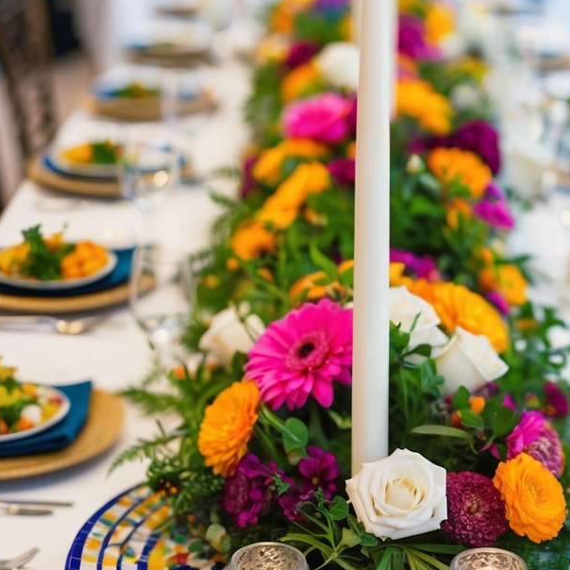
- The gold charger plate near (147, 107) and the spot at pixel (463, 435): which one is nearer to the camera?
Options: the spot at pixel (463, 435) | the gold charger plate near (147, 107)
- the spot at pixel (463, 435)
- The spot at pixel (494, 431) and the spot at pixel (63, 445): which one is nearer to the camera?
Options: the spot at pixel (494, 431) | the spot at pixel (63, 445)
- the spot at pixel (494, 431)
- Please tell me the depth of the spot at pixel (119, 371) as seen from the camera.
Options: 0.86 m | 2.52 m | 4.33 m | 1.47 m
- 2.52 m
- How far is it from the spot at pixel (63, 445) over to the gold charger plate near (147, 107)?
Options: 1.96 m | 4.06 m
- 1.96 m
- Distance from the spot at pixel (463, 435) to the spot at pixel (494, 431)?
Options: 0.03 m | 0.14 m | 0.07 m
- 0.03 m
